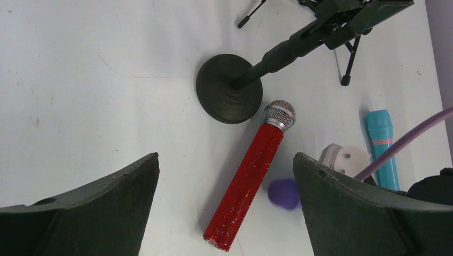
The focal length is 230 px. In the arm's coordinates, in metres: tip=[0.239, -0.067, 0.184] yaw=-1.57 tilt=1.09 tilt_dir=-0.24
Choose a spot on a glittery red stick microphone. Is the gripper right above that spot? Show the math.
Glittery red stick microphone: pixel (222, 229)
Going straight down, the gripper lands at: (172, 162)
Error right in the image ≈ 0.061 m
Error up in the image ≈ -0.086 m
Image right, in the arm's axes = (cos(yaw), sin(yaw)) = (cos(-1.57), sin(-1.57)) = (0.001, -1.000)
Image up, in the arm's axes = (-sin(yaw), cos(yaw)) = (1.000, 0.001)
Move = error right × image right + error up × image up = 0.061 × (0.001, -1.000) + (-0.086) × (1.000, 0.001) = (-0.086, -0.061) m
Target = tip + move = (0.239, -0.067) + (-0.086, -0.061) = (0.153, -0.128) m
Length of the move = √((-0.086)² + (-0.061)²) = 0.105 m
Lined up (within 0.02 m)? 0.105 ≥ 0.02, so no
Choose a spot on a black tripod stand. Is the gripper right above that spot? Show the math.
Black tripod stand: pixel (228, 82)
Going straight down, the gripper lands at: (172, 162)
Error right in the image ≈ 0.076 m
Error up in the image ≈ 0.118 m
Image right, in the arm's axes = (cos(yaw), sin(yaw)) = (cos(-1.57), sin(-1.57)) = (0.001, -1.000)
Image up, in the arm's axes = (-sin(yaw), cos(yaw)) = (1.000, 0.001)
Move = error right × image right + error up × image up = 0.076 × (0.001, -1.000) + 0.118 × (1.000, 0.001) = (0.118, -0.076) m
Target = tip + move = (0.239, -0.067) + (0.118, -0.076) = (0.357, -0.143) m
Length of the move = √(0.118² + (-0.076)²) = 0.140 m
Lined up (within 0.02 m)? 0.140 ≥ 0.02, so no
